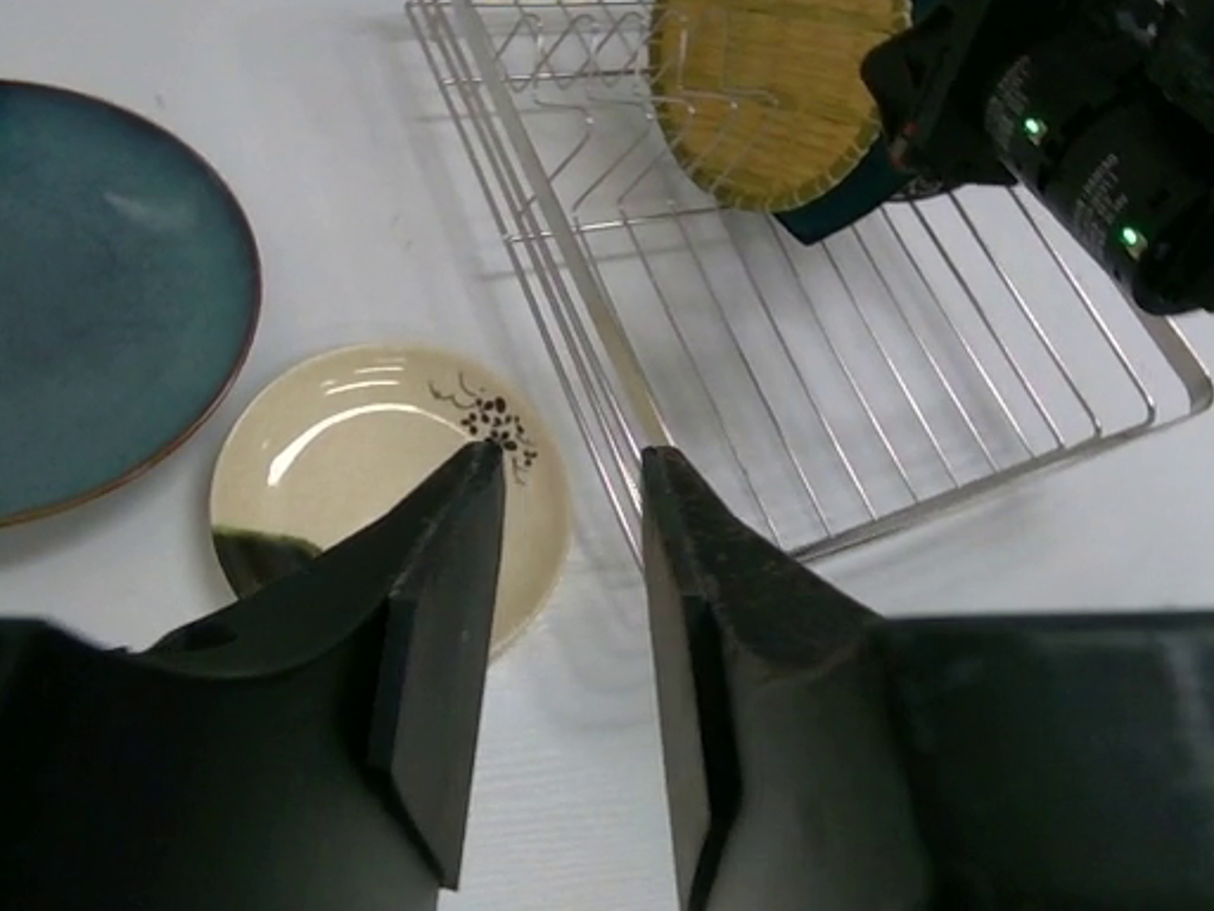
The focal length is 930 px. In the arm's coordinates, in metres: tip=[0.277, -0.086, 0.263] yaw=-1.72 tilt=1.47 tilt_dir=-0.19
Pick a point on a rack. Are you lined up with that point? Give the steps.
Rack: pixel (859, 383)
Spot straight below the gripper: (378, 746)
Offset right in the image ≈ 0.246 m
Offset up in the image ≈ 0.206 m
Image right, in the arm's axes = (cos(yaw), sin(yaw)) = (cos(-1.72), sin(-1.72)) = (-0.149, -0.989)
Image up, in the arm's axes = (-sin(yaw), cos(yaw)) = (0.989, -0.149)
Move = offset right × image right + offset up × image up = 0.246 × (-0.149, -0.989) + 0.206 × (0.989, -0.149) = (0.167, -0.274) m
New position = tip + move = (0.277, -0.086) + (0.167, -0.274) = (0.444, -0.360) m
Distance to move = √(0.167² + (-0.274)²) = 0.321 m
Lined up (within 0.02 m)? 0.321 ≥ 0.02, so no
